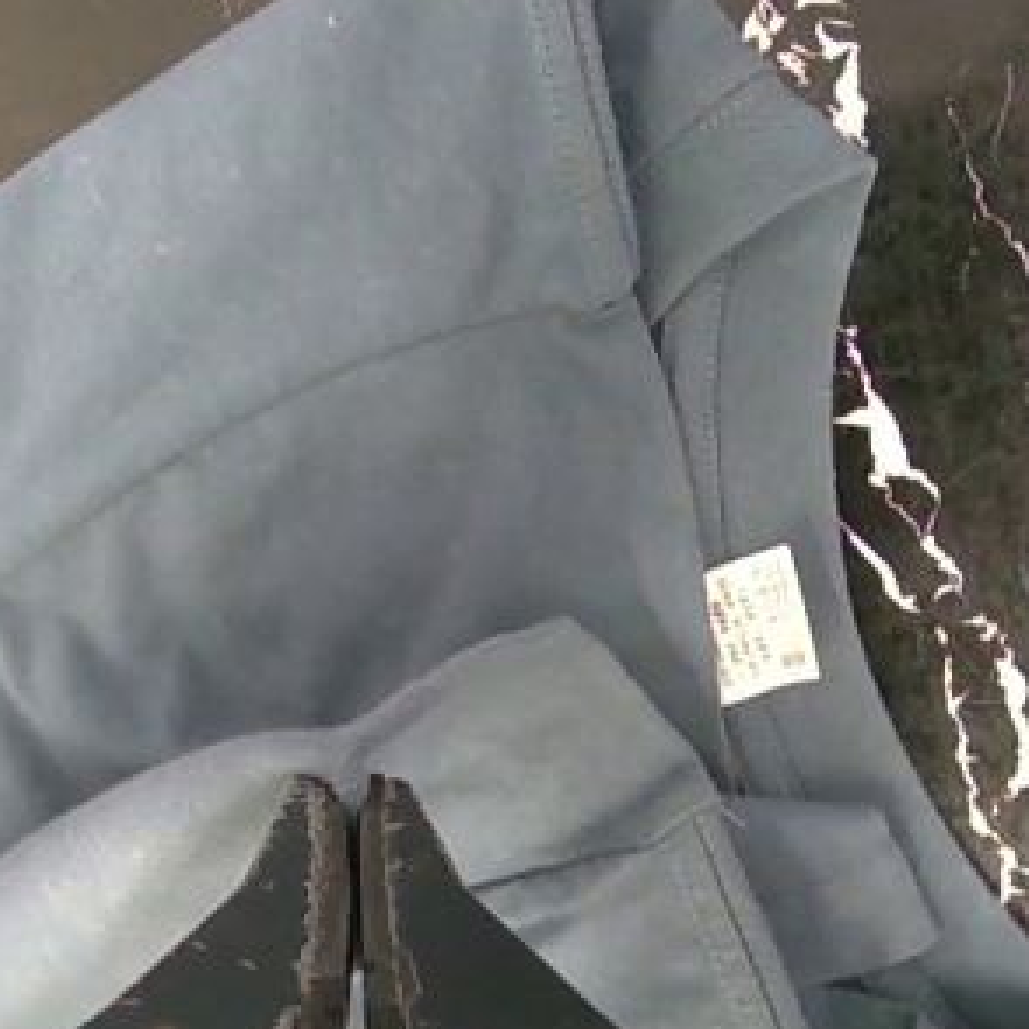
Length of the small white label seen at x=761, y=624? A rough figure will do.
In the real world, the longest dimension of the small white label seen at x=761, y=624 is about 1 inch.
